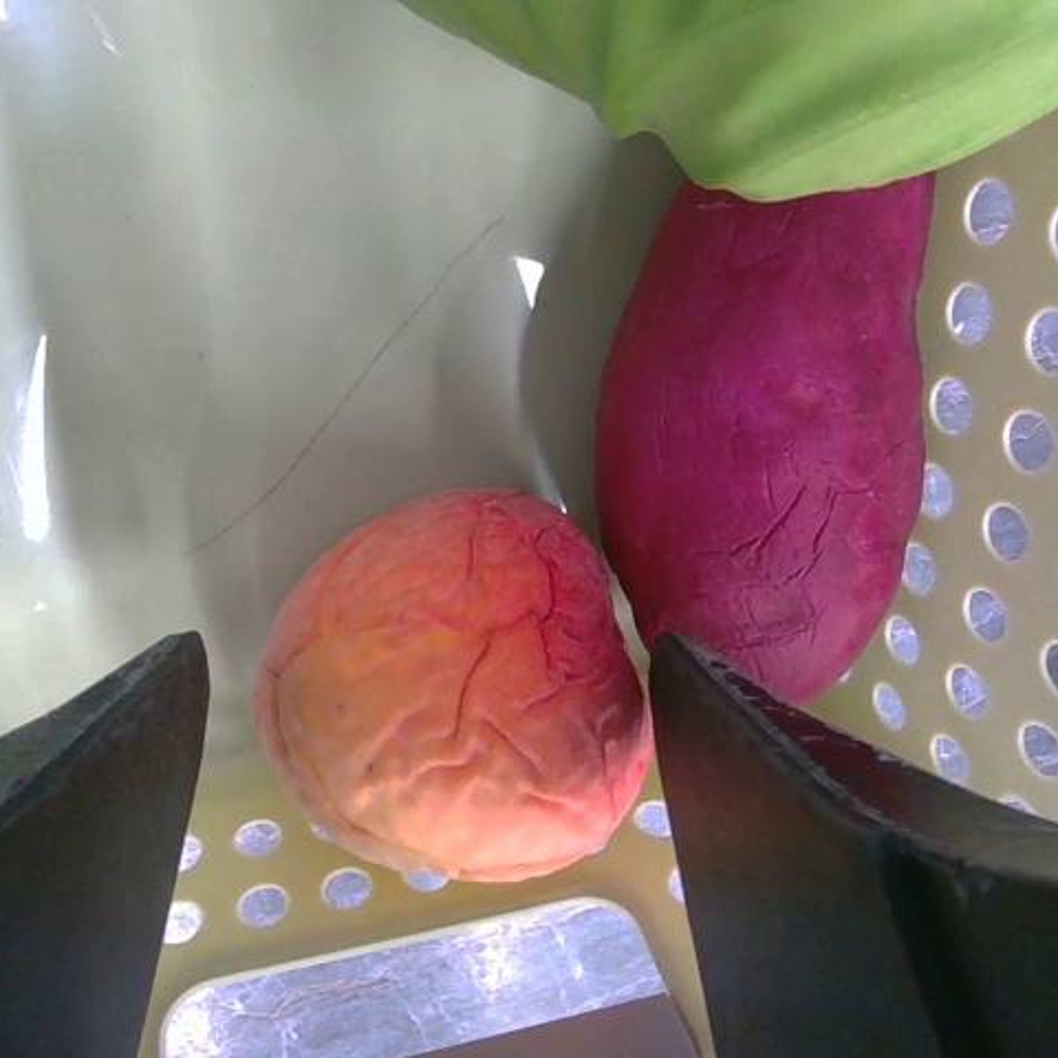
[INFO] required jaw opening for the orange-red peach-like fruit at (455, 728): 57mm
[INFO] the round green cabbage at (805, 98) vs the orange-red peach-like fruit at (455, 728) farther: The orange-red peach-like fruit
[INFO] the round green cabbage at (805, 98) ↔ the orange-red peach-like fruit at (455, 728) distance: 87mm
